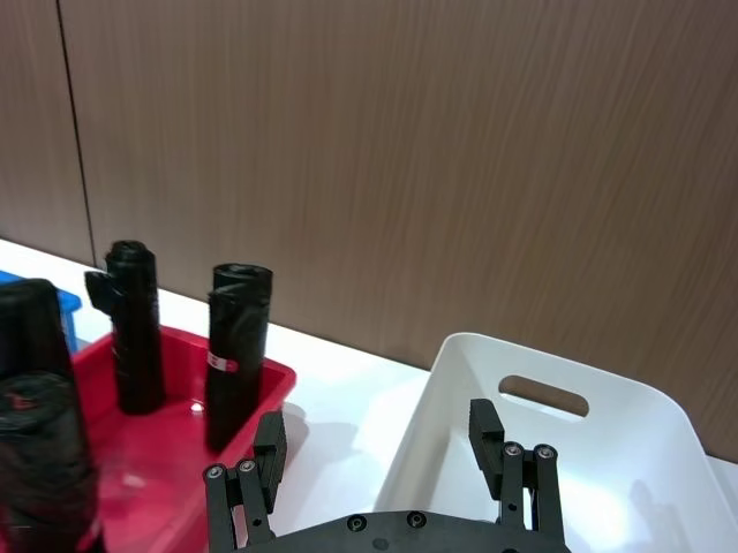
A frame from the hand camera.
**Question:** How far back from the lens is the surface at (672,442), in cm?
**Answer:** 35.4cm

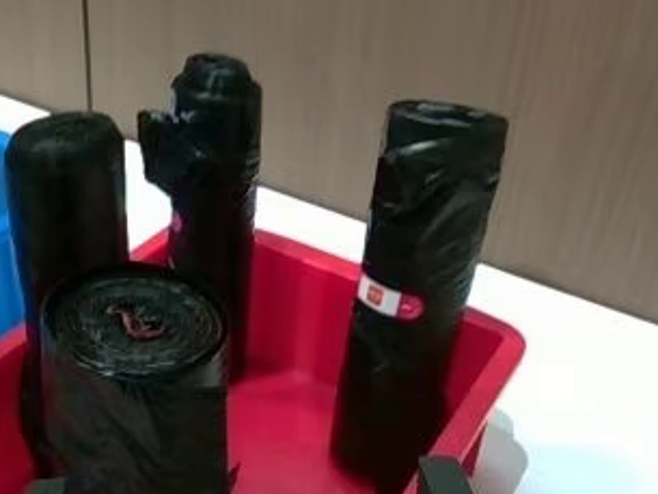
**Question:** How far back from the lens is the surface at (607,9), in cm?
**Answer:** 46.2cm

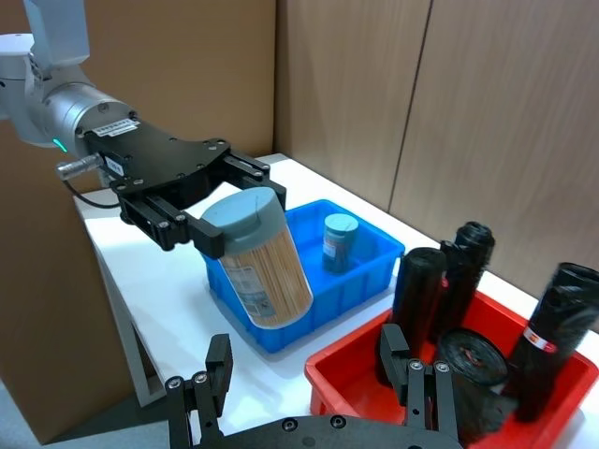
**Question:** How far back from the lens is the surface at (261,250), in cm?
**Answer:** 21.1cm

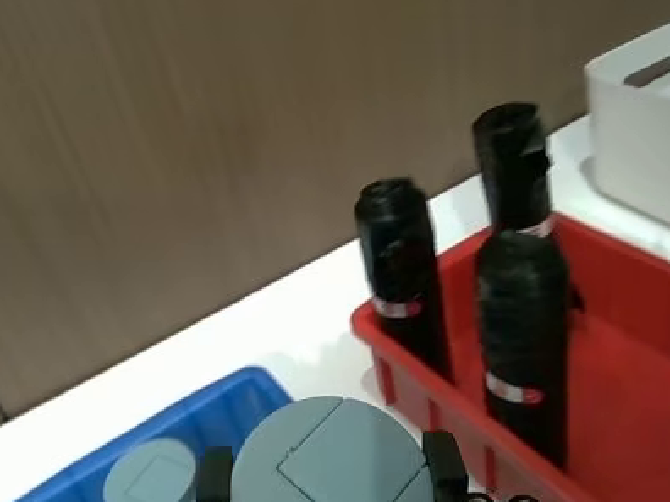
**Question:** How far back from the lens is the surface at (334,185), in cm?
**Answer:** 59.2cm

